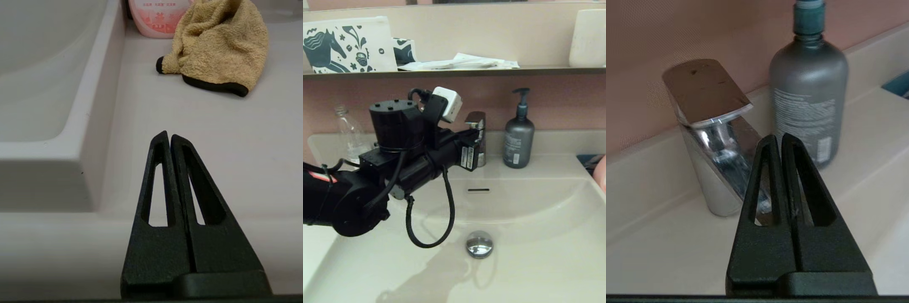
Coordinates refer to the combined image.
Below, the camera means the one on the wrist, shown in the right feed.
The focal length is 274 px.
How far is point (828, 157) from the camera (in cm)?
30.7
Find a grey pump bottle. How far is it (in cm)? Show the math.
Position in the image: (808, 96)
Opposite edges: (769, 77), (846, 87)
Apparent size = √((846 − 769)² + (87 − 77)²) = 78 px
Actual size ≈ 7.3 cm
Depth = focal length × actual size / apparent size = 274 × 7.3 / 78 = 25.6 cm
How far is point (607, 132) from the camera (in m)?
0.261
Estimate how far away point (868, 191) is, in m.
0.316
